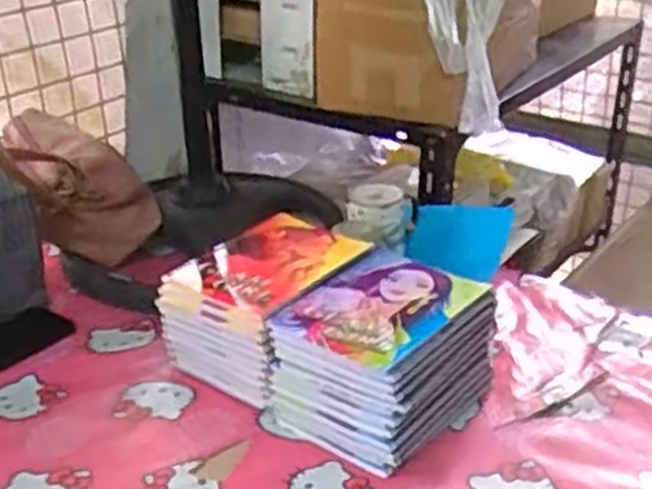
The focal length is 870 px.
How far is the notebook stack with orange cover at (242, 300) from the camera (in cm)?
100.8
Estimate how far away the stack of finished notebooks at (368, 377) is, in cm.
92.1
